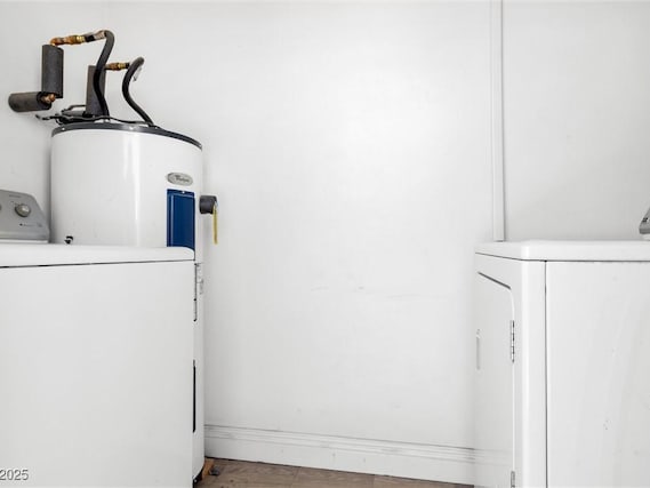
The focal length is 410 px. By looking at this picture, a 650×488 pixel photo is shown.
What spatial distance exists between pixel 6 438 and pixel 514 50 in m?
1.61

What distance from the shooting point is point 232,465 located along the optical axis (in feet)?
4.82

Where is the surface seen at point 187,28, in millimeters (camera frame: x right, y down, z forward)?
(-528, -832, 1576)

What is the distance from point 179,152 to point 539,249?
101 centimetres

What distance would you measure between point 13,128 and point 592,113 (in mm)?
1791

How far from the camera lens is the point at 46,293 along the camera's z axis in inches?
25.7

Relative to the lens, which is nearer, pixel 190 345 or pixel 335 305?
pixel 190 345

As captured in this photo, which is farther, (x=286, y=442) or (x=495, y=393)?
(x=286, y=442)

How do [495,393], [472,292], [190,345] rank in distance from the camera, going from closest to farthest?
[495,393] < [190,345] < [472,292]

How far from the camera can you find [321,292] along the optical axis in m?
1.48

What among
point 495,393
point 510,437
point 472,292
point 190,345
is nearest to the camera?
point 510,437

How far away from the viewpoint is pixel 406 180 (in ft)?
4.64

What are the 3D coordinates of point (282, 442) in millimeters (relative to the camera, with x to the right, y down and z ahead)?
(-153, 720, 1479)

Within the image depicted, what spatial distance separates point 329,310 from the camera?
147 cm

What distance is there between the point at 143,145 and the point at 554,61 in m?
1.30

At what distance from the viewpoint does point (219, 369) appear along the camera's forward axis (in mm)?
1539

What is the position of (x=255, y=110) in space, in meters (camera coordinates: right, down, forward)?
(-0.26, -0.50, 1.53)

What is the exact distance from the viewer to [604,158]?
129 centimetres

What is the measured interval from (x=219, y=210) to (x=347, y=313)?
0.61 metres

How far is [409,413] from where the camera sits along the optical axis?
1.40m

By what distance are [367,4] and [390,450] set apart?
5.14 ft

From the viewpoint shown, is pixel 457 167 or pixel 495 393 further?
pixel 457 167

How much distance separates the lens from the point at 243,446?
1509 millimetres
